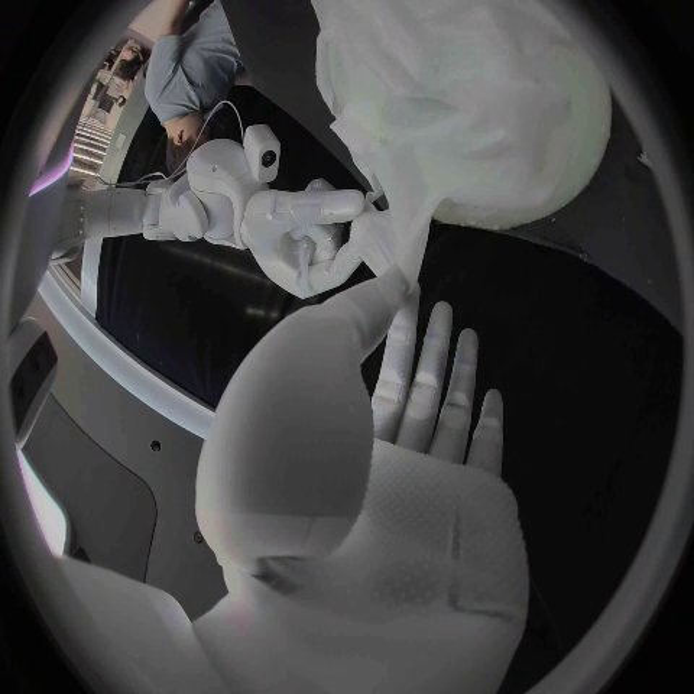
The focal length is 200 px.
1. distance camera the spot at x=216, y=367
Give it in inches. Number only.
46.0
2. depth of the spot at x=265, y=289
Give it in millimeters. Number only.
1066
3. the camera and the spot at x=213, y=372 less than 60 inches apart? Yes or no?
yes
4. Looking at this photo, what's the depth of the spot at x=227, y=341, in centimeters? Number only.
112.2
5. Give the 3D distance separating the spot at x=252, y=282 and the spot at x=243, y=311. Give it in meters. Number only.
0.157
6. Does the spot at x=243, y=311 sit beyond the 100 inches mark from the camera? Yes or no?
no
